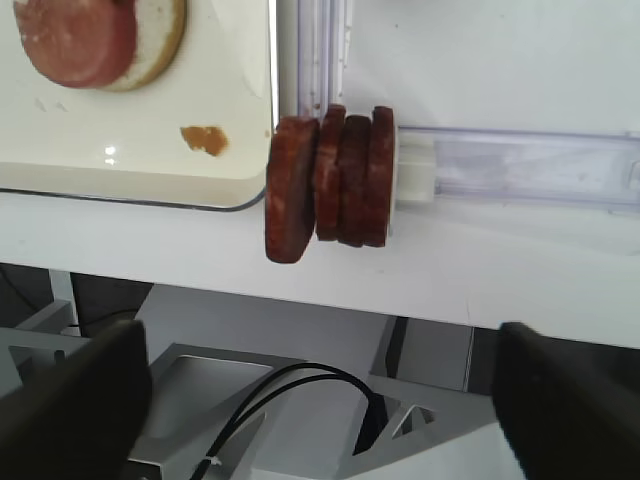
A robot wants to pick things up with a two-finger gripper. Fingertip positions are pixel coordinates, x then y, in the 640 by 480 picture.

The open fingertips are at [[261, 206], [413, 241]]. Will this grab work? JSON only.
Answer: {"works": true}

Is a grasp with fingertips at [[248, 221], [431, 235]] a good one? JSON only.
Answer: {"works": true}

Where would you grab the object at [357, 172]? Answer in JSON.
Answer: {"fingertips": [[264, 131], [454, 192]]}

